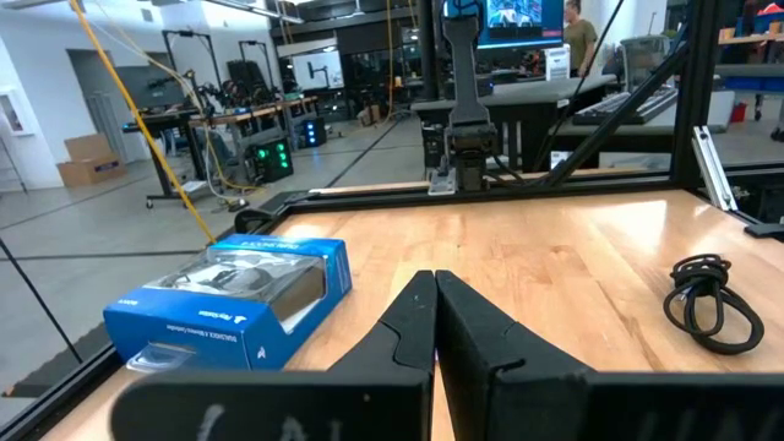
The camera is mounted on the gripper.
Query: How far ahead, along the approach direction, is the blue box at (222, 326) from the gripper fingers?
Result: Roughly 18.1 cm ahead of the tips.
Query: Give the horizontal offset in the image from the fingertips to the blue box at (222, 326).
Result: My estimate is 15.4 cm to the left.
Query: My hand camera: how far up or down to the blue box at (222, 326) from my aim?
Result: Jog 13.5 cm down.
